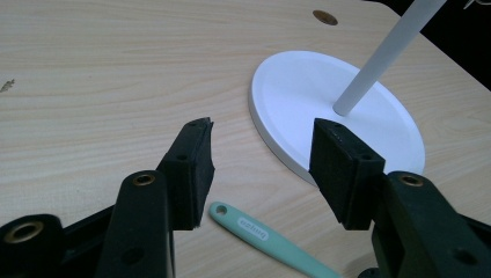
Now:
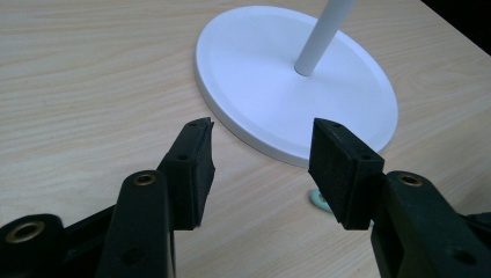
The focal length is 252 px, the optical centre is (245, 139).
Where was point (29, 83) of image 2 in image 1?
[120, 108]
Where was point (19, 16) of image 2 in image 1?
[111, 51]
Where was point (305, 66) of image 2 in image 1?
[342, 107]
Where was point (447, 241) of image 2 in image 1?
on the gripper
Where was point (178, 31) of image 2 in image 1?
[234, 69]
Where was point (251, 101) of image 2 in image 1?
[299, 135]
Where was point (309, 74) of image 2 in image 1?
[346, 114]
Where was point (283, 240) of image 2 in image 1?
[327, 260]
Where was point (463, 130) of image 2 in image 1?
[486, 175]
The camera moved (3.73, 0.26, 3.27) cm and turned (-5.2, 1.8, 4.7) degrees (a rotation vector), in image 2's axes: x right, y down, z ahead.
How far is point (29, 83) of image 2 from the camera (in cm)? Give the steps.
Match in image 1: (120, 108)
Lens distortion: small
Without the rotation = (120, 108) rotated by (5.2, -1.8, -4.7) degrees = (105, 95)
Shift in x = 105 - 29 = 76 px
Pixels from centre = 105 - 245 = -140 px
Depth = (focal length · move right - pixels from centre · move ahead) / shift = (252 · 3.73 - (-140) · 3.27) / 76 = (939.96 - (-457.8)) / 76 = 1397.76 / 76 = 18.4 cm
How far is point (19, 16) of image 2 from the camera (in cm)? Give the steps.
Match in image 1: (111, 51)
Lens distortion: small
Without the rotation = (111, 51) rotated by (5.2, -1.8, -4.7) degrees = (88, 35)
Shift in x = 88 - 19 = 69 px
Pixels from centre = 88 - 245 = -157 px
Depth = (focal length · move right - pixels from centre · move ahead) / shift = (252 · 3.73 - (-157) · 3.27) / 69 = (939.96 - (-513.39)) / 69 = 1453.35 / 69 = 21.1 cm
